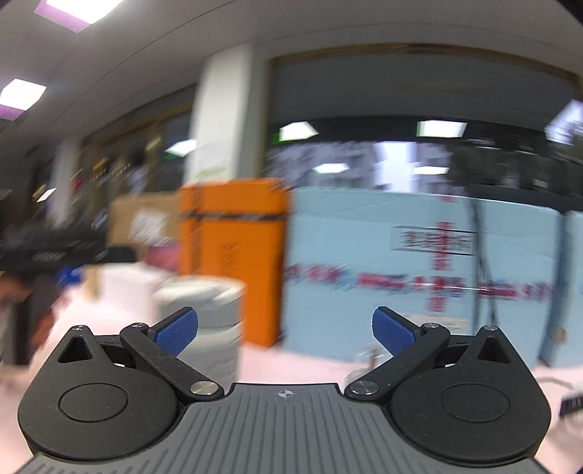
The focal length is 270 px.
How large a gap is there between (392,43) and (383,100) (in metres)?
1.130

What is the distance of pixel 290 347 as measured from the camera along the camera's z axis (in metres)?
0.458

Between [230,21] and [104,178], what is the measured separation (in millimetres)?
3187

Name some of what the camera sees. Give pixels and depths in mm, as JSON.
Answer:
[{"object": "tall orange box", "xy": [251, 255], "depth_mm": 462}, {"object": "container", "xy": [215, 310], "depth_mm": 194}]

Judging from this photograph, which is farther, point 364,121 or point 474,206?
point 364,121

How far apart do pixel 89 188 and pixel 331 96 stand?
4068 mm

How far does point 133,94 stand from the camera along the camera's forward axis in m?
2.853

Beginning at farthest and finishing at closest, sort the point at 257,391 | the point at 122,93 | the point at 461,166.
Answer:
the point at 122,93 → the point at 461,166 → the point at 257,391

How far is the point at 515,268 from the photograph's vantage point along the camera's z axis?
31.8 cm

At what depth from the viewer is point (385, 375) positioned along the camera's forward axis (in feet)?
0.200

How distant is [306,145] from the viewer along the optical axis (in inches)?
146.97

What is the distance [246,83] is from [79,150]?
3.899m

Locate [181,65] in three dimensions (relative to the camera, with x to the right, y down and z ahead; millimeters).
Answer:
(-1119, -1963, 2373)

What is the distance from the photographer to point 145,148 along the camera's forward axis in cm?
331.5

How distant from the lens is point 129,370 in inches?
2.27

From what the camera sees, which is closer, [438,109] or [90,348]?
[90,348]

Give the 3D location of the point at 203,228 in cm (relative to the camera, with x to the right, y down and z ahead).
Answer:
(-15.0, -2.9, 49.8)

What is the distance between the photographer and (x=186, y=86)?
9.478ft
